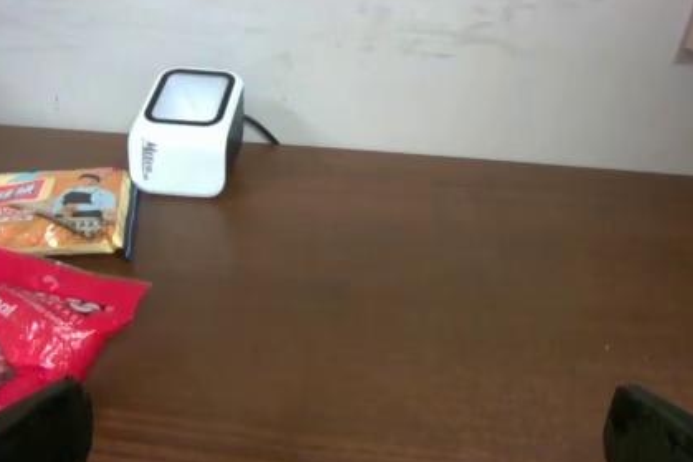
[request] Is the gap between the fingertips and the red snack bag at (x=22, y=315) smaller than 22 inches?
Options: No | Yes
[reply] Yes
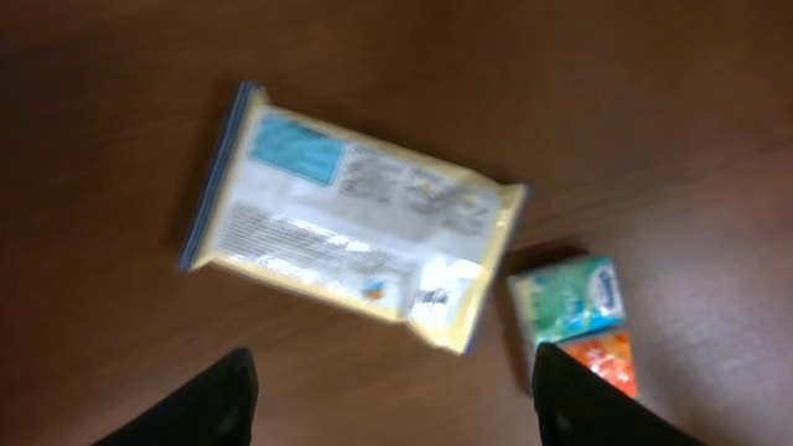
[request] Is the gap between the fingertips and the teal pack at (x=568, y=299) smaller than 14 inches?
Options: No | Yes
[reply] Yes
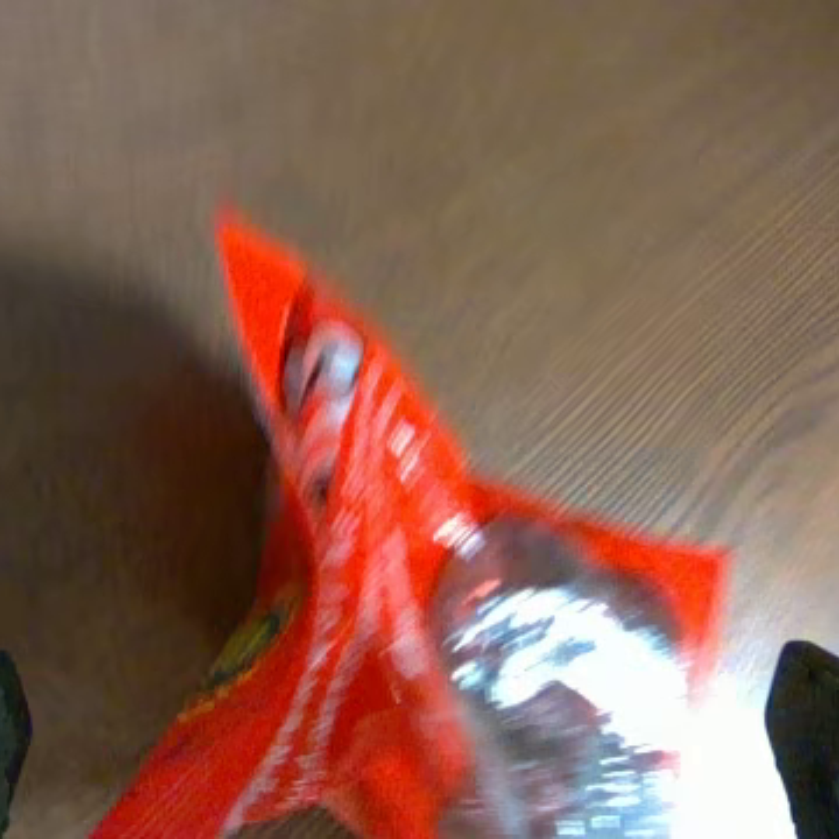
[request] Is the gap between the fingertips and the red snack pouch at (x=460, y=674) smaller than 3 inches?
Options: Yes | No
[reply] Yes
